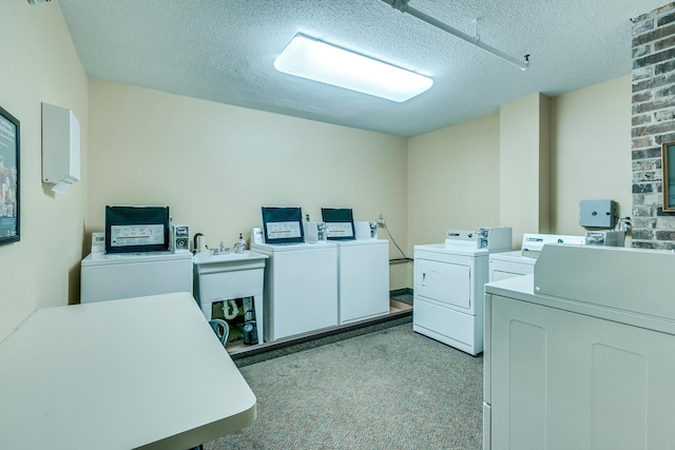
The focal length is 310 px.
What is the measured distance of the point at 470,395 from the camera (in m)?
2.22

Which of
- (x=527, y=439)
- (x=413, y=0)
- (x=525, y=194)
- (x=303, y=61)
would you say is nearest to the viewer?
(x=527, y=439)

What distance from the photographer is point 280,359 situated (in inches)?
110

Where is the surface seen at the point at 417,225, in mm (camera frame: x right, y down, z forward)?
(1184, 0, 4660)

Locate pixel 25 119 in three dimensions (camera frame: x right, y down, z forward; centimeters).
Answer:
(-139, -47, 139)

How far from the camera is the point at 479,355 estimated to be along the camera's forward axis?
2.85 m

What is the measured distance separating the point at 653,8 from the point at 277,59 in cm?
232

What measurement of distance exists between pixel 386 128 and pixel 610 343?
12.1 ft

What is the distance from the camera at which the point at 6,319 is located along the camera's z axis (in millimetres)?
1155

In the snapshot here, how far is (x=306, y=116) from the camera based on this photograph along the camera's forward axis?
3.76m

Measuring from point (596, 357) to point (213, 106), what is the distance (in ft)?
11.5

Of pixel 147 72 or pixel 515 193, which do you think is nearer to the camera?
pixel 147 72

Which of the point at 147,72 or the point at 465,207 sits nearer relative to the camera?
the point at 147,72

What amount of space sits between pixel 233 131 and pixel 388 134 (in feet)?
7.35

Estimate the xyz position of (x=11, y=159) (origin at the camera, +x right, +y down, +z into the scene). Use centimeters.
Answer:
(-127, -25, 122)

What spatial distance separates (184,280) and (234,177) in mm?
1314

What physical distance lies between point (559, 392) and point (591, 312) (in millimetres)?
310

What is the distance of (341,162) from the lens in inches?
163

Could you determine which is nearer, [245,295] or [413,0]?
[413,0]

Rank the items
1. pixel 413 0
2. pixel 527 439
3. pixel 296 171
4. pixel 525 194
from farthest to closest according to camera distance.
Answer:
pixel 296 171 > pixel 525 194 > pixel 413 0 > pixel 527 439

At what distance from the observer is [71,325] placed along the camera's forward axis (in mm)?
1271

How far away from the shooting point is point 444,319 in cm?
308

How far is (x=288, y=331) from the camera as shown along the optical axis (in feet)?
9.84
